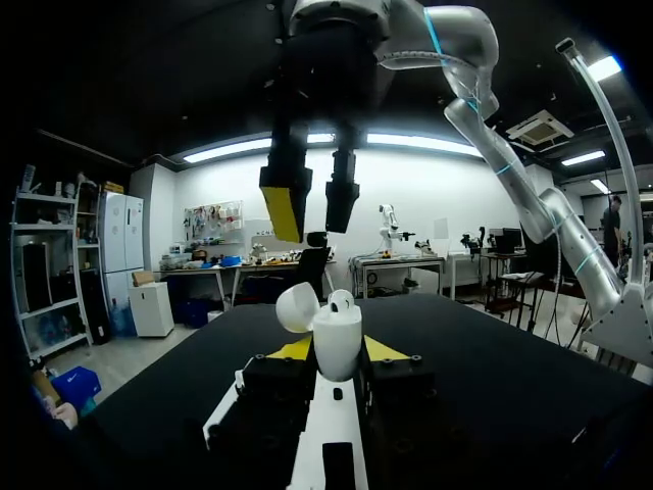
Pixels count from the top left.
Input: Give an estimate of the distance between the open case seen at x=337, y=346 and point x=209, y=205.
Output: 369 centimetres
Input: Tell me: point x=343, y=274 or the earbud seen at x=342, y=298, which is nearer the camera?
Output: The earbud seen at x=342, y=298
Input: How far away does point x=406, y=112 sit from the point where this was shot?
Output: 269 centimetres
Input: What's the straight distance from the earbud seen at x=342, y=298 over to point x=181, y=334?
Output: 279 centimetres
Input: Along the viewing direction, how far away is the open case seen at x=337, y=346?
Output: 9 centimetres
